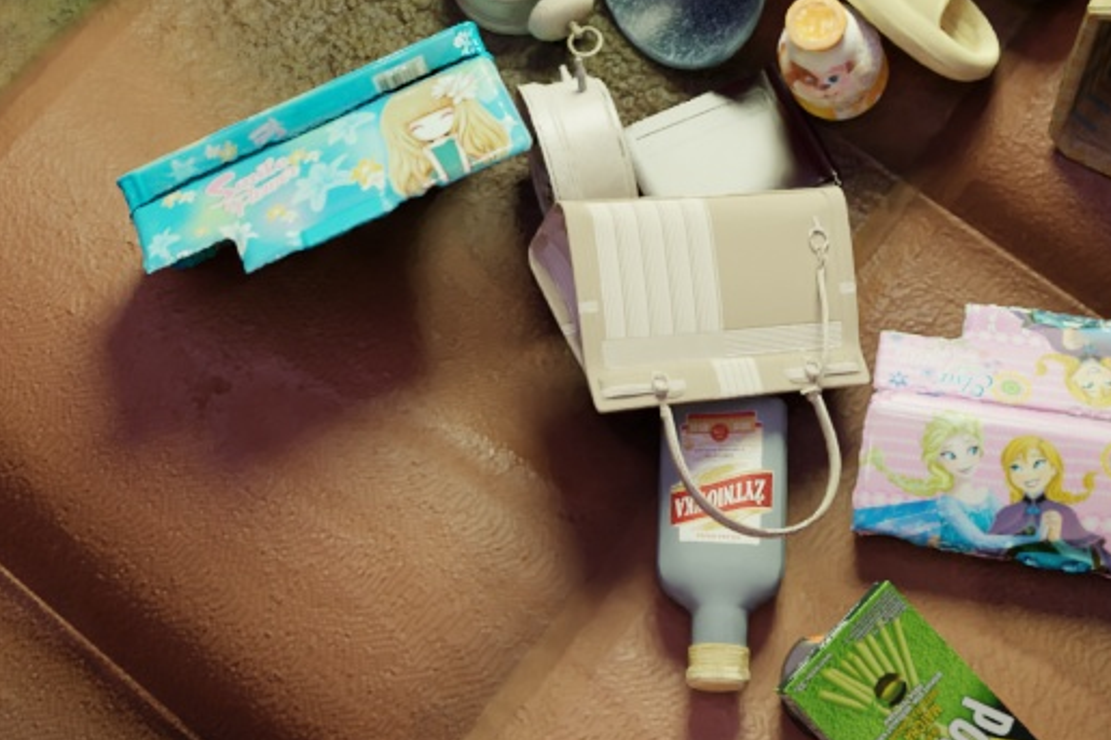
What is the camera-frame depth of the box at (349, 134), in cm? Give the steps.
Edges: (137, 244), (503, 81)
Actual size across the view ≈ 23.3 cm
Apparent size = √((503 − 137)² + (244 − 81)²) = 401 px
Focal length ≈ 1980 px
Depth = focal length × actual size / apparent size = 1980 × 23.3 / 401 = 115.0 cm
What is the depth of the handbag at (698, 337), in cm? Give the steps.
Edges: (746, 193), (746, 541)
Actual size across the view ≈ 19.2 cm
Apparent size = 541 − 193 = 348 px
Depth = focal length × actual size / apparent size = 1980 × 19.2 / 348 = 109.2 cm
